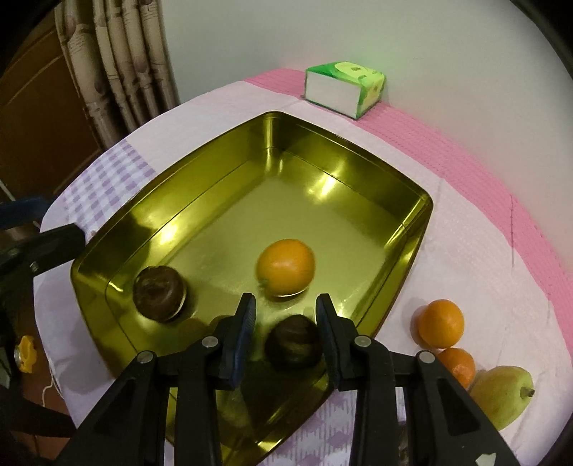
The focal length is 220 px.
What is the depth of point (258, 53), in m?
0.402
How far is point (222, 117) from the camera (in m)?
0.265
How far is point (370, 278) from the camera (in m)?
0.159
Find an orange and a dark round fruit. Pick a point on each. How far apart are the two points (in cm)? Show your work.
Orange: at (285, 266), depth ≈ 12.8 cm
Dark round fruit: at (160, 290), depth ≈ 12.4 cm
Gap across the image ≈ 8.3 cm
Depth gap = 12.8 − 12.4 = 0.4 cm
Total distance = √(gap across the image² + depth gap²) = √(8.3² + 0.4²) = 8.3 cm
